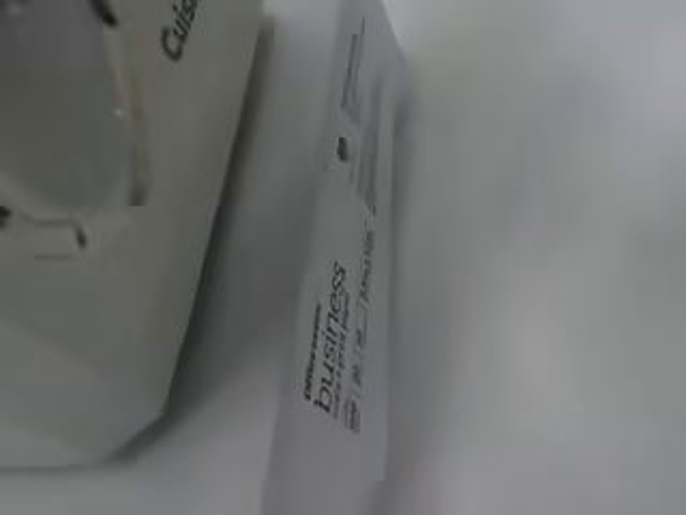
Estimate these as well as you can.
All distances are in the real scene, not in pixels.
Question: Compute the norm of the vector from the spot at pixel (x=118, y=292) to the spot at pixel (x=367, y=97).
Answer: 12.4 cm

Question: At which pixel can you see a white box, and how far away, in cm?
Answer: (x=344, y=322), 17.5 cm

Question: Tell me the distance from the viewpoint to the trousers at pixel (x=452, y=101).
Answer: No trousers in this image

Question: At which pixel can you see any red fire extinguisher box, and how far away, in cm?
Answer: Red fire extinguisher box not visible

